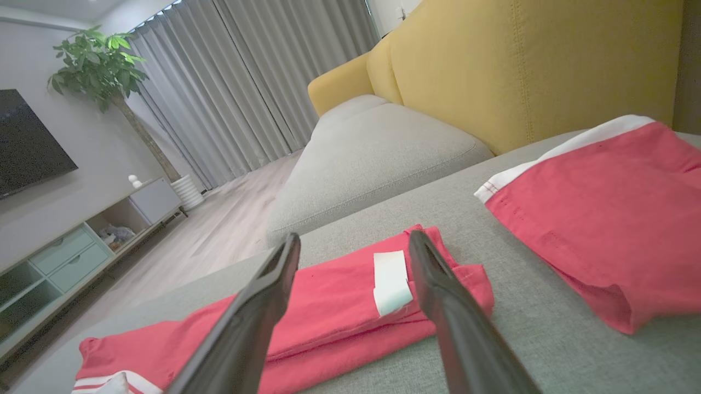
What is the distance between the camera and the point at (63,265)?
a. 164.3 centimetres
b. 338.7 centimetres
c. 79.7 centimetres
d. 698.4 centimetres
a.
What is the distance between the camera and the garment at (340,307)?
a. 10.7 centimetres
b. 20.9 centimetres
b.
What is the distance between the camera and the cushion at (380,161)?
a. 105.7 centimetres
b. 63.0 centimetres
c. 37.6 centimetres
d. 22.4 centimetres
b.
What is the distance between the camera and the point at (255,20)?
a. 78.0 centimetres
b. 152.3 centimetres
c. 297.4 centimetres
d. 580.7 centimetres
c.
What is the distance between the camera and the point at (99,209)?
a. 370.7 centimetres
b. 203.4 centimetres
b.
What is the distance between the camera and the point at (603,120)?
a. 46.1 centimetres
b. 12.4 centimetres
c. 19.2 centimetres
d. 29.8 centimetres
a.
